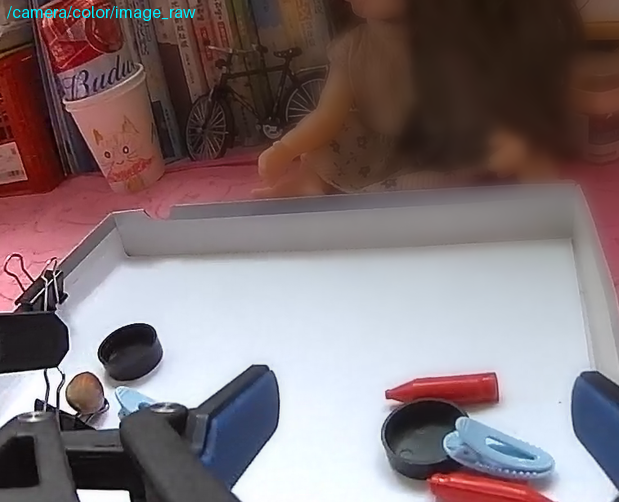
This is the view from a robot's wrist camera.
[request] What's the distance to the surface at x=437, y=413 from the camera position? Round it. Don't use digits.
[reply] Twenty-three centimetres.
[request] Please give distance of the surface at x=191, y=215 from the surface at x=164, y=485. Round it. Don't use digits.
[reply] Thirty-two centimetres.
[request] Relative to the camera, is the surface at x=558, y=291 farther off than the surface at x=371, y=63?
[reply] No.
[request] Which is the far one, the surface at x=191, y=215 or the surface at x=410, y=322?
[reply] The surface at x=191, y=215.
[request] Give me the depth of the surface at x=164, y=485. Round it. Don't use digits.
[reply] Eight centimetres.
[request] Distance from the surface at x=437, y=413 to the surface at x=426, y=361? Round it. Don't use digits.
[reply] Four centimetres.
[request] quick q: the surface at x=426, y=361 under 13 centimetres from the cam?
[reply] No.
